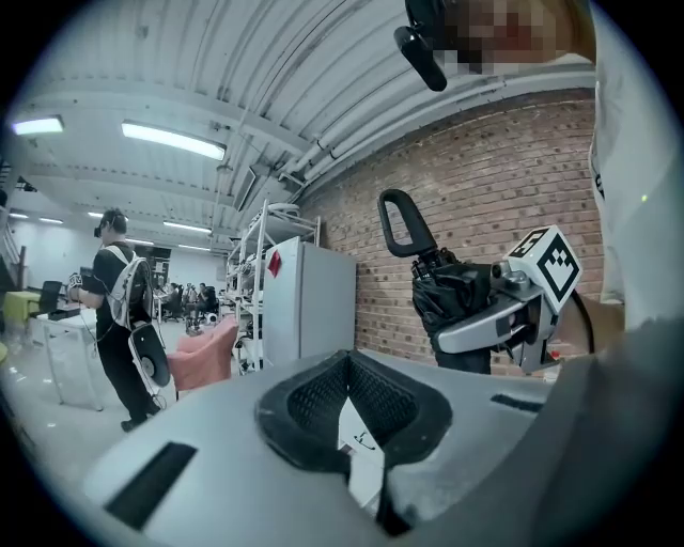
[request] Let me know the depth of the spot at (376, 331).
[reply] 118 centimetres.
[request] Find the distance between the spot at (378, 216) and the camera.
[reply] 126 centimetres.
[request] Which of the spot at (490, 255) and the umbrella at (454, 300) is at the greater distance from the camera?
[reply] The spot at (490, 255).
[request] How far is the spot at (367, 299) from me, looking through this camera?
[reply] 127 centimetres.
